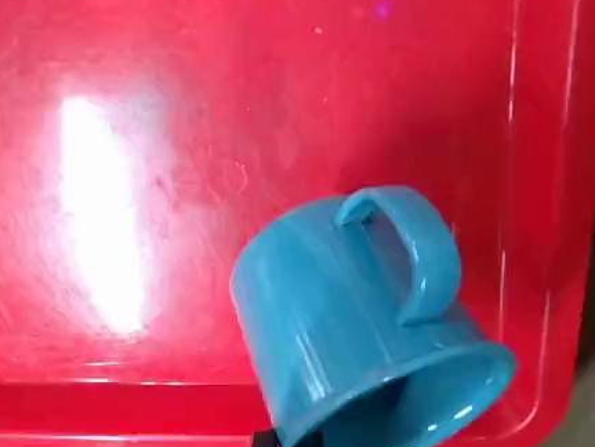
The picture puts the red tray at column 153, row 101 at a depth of 9 inches.
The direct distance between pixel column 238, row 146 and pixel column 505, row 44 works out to 4 inches.
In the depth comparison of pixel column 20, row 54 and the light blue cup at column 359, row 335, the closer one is the light blue cup at column 359, row 335.
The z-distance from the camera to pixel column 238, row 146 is 9 inches.
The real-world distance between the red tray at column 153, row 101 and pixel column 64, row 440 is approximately 7 inches.
